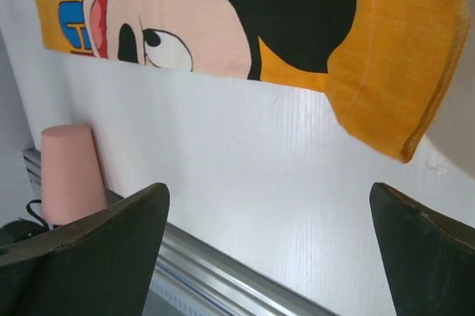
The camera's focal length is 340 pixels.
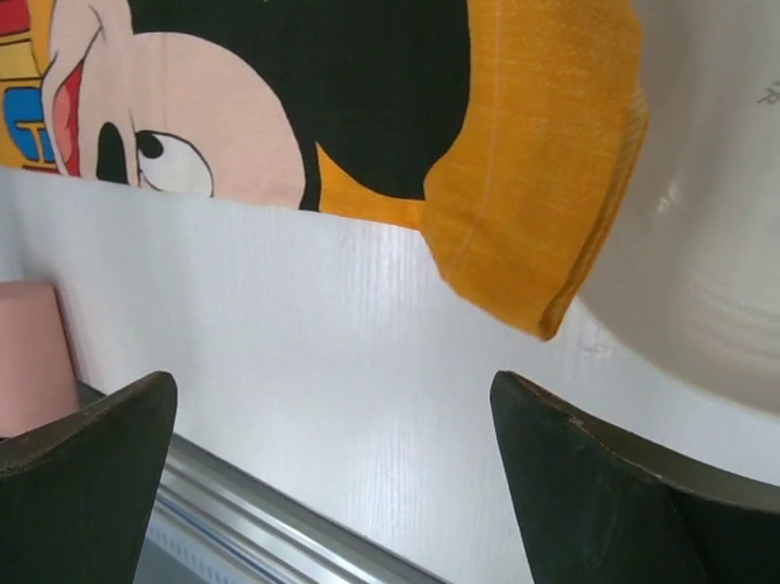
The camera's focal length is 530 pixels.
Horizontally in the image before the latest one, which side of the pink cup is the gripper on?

right

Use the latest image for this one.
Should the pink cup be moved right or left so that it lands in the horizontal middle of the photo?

right

